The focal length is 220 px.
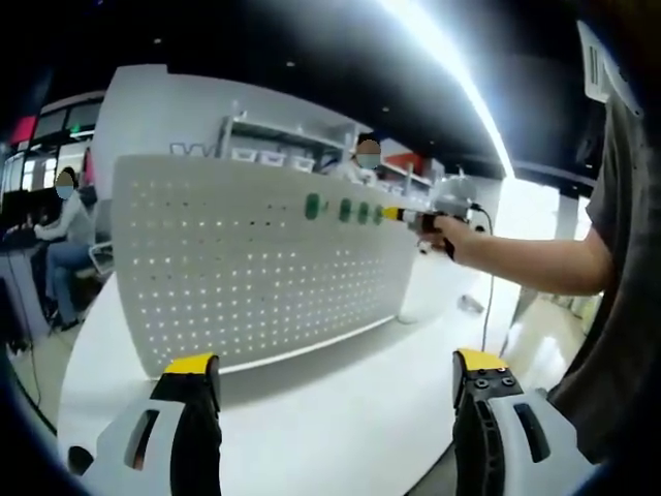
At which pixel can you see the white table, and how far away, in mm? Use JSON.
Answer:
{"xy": [341, 413], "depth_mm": 301}

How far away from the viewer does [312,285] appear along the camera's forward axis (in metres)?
0.42

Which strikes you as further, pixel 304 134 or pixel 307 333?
pixel 304 134

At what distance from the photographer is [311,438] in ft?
0.79

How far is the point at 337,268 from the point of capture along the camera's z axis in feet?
1.47

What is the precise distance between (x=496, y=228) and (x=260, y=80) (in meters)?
5.47

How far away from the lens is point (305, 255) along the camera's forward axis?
390 mm

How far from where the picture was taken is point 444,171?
5.04 metres

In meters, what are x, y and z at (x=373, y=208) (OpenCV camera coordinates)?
(0.087, -0.097, 0.468)

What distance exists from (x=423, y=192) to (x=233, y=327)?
4.95m

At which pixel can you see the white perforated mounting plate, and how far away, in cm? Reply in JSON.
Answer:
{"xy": [248, 258], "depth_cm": 32.2}

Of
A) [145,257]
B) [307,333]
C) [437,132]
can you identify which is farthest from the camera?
[437,132]

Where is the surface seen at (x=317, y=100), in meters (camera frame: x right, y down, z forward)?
(-0.242, -2.282, 2.722)

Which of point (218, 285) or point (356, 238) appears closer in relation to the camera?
point (218, 285)

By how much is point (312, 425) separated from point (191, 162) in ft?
1.39

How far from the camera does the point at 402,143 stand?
13.229 ft

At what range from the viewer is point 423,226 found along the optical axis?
0.38m

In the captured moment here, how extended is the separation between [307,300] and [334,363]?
15.7 centimetres

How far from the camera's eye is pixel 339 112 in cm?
304.1
